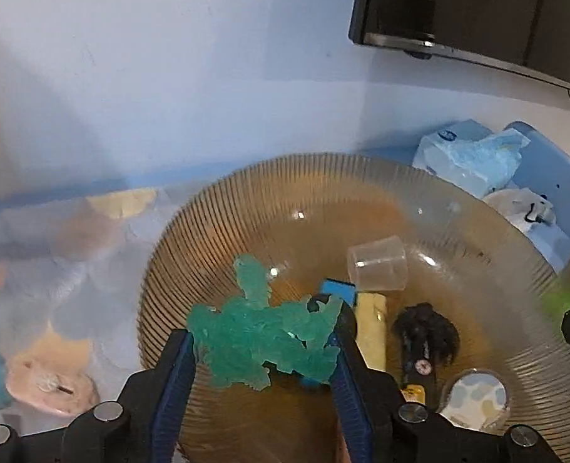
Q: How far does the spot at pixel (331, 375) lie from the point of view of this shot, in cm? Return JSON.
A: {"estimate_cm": 11.3}
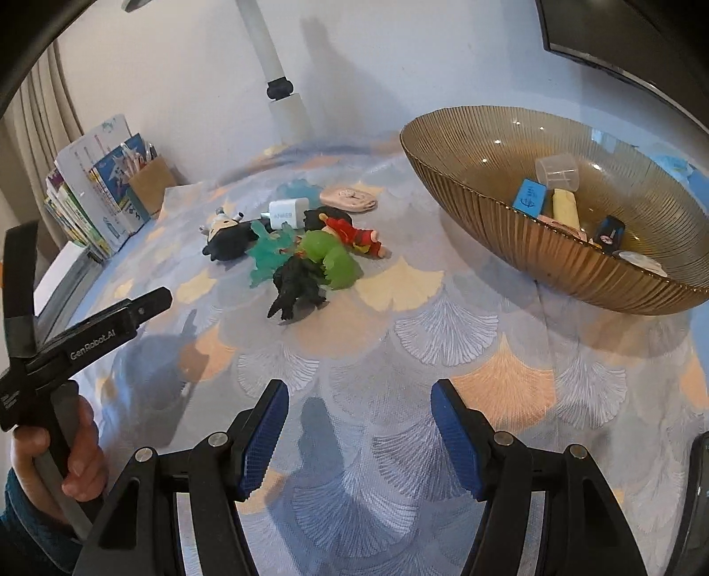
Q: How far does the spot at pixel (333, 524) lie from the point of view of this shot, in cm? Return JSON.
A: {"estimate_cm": 9.3}
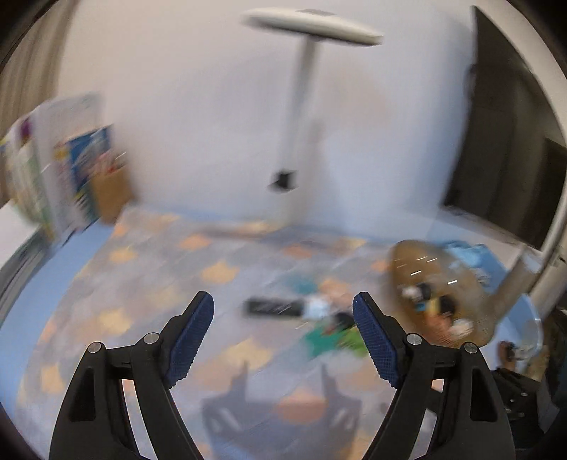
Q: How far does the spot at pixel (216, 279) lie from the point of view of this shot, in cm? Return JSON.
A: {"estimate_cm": 32.4}
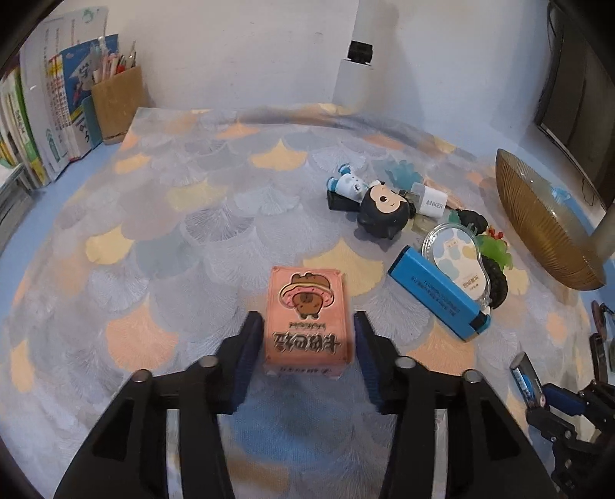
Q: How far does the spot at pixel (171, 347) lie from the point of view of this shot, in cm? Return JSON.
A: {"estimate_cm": 11.1}
